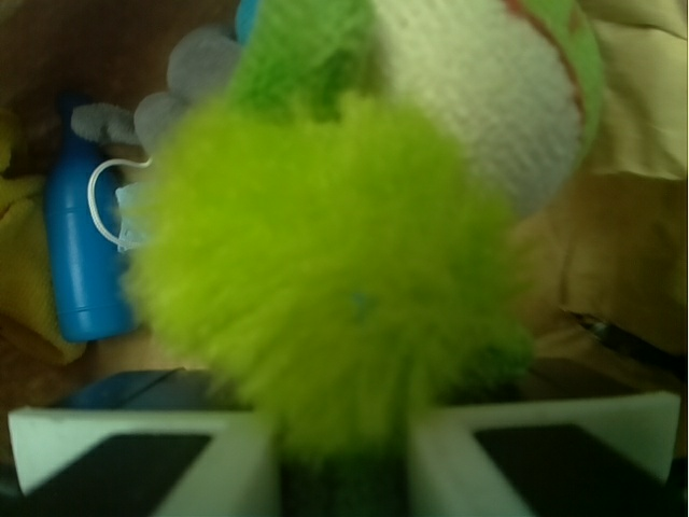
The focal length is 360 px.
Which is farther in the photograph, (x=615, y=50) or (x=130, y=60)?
(x=130, y=60)

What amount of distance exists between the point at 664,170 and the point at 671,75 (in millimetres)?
21

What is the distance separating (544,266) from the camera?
154mm

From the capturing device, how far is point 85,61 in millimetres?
146

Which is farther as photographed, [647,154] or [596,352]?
[596,352]

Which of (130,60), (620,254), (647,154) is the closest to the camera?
(647,154)

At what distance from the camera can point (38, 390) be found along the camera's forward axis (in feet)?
0.50

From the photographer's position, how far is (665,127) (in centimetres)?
6.6

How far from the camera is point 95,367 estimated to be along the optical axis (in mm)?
169

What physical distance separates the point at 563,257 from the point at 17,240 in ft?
0.75

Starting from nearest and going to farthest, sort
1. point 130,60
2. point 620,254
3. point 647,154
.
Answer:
point 647,154 < point 620,254 < point 130,60

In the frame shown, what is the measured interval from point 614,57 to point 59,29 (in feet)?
0.60

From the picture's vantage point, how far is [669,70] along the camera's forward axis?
65 mm

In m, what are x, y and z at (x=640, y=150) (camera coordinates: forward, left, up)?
(0.070, -0.068, 0.024)

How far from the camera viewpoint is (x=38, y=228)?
0.14 m

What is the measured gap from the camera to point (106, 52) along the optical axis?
14.8cm

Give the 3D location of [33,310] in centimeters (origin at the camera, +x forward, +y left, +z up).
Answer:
(14.3, 12.5, -2.0)

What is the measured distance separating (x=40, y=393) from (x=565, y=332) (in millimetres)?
236

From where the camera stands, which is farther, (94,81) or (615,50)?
(94,81)

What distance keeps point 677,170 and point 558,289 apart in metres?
0.09

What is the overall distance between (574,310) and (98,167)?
0.21 metres

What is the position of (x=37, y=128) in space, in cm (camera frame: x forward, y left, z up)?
(15.1, 13.4, 6.2)

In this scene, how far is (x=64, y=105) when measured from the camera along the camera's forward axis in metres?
0.15
